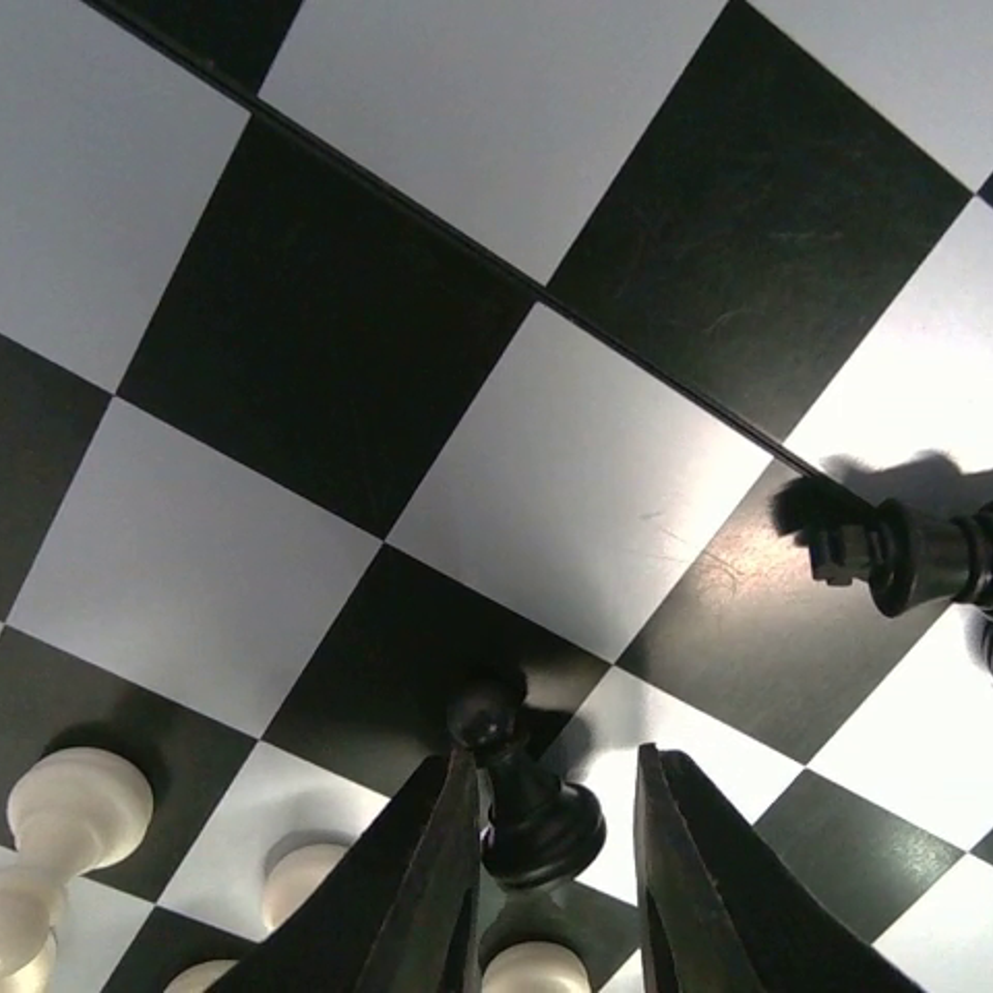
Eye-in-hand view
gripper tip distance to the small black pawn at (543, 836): 0.5 centimetres
